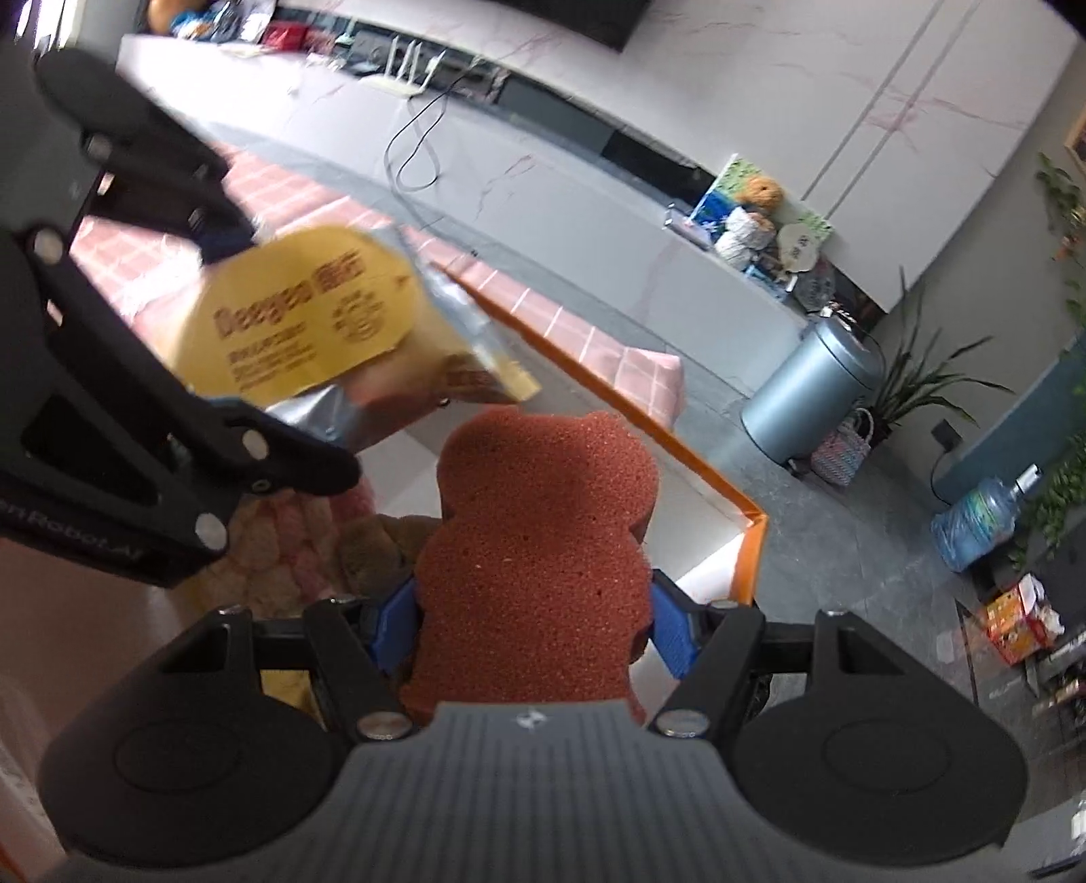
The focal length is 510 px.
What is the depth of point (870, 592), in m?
1.199
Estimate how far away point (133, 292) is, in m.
0.279
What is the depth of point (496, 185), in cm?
132.3
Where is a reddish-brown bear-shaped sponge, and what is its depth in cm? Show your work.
Position in the image: (533, 574)
Endpoints: (418, 561), (650, 575)
Span in pixels = sqrt((650 - 418)^2 + (575 - 561)^2) = 232 px
True span: about 5.9 cm
Distance = focal length * true span / span in pixels = 510 * 5.9 / 232 = 13.0 cm
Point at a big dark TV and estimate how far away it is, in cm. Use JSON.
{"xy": [601, 26], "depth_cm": 105.4}
